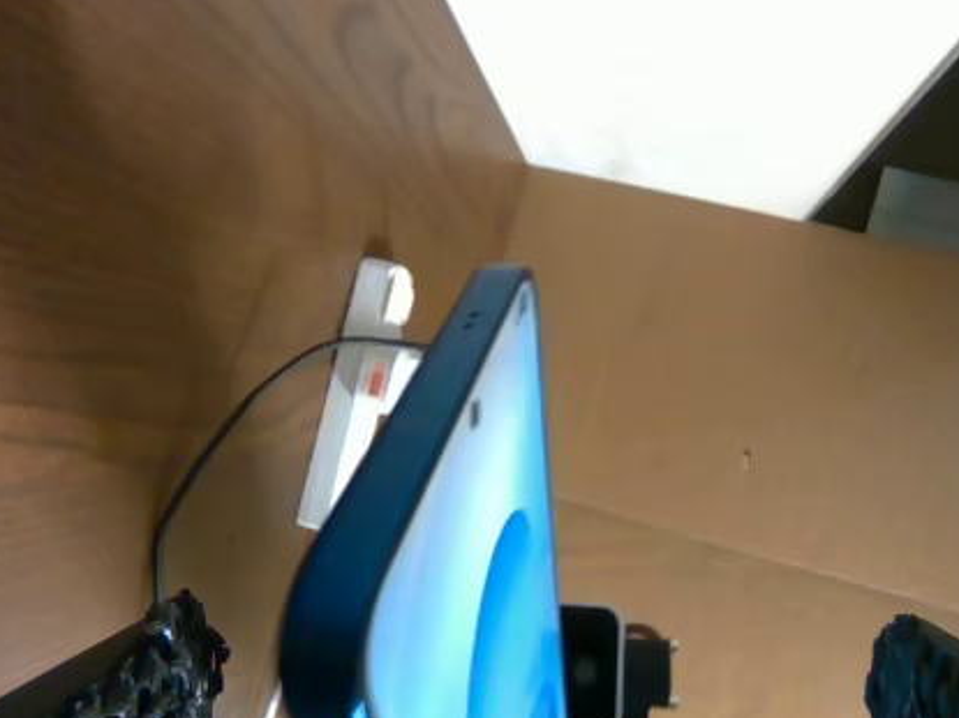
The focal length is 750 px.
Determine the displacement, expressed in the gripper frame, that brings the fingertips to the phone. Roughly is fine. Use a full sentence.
Along the gripper's own axes, the phone is offset from the fingertips by 1 cm left, 2 cm up and 2 cm back.
